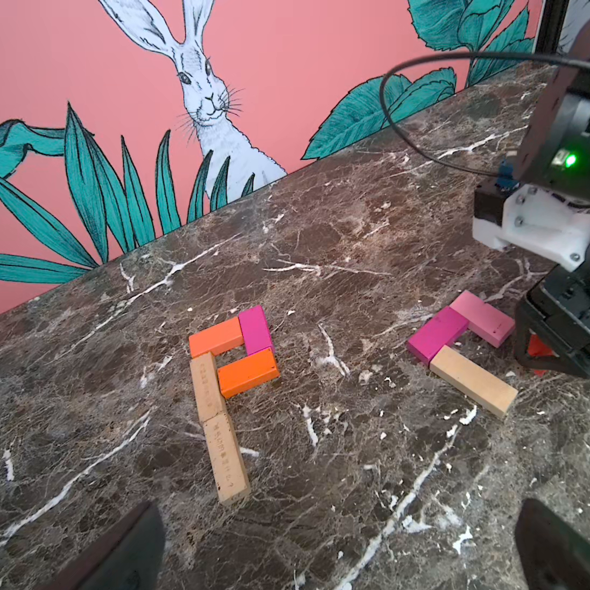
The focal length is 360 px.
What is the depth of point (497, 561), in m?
0.264
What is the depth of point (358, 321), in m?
0.410
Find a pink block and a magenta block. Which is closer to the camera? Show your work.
Pink block: pixel (447, 326), depth ≈ 36.9 cm
Magenta block: pixel (253, 317), depth ≈ 41.8 cm
Depths: 36.9 < 41.8
Closer to the camera: pink block
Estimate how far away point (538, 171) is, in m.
0.176
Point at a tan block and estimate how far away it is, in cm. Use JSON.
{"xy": [482, 386], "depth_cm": 32.6}
